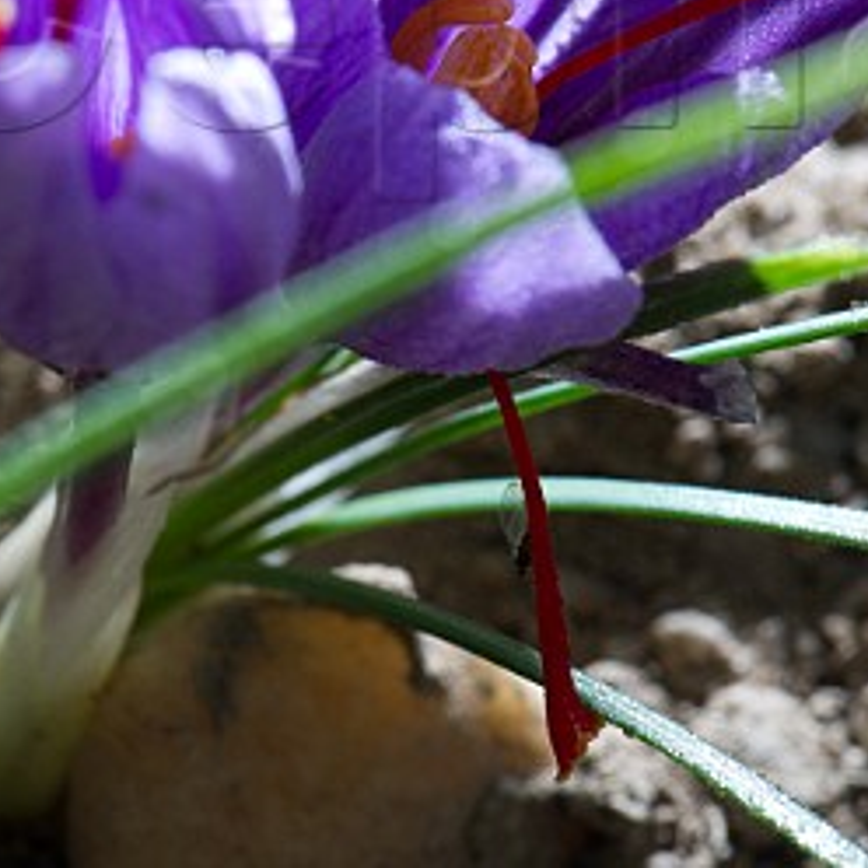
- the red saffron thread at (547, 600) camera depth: 0.222 metres
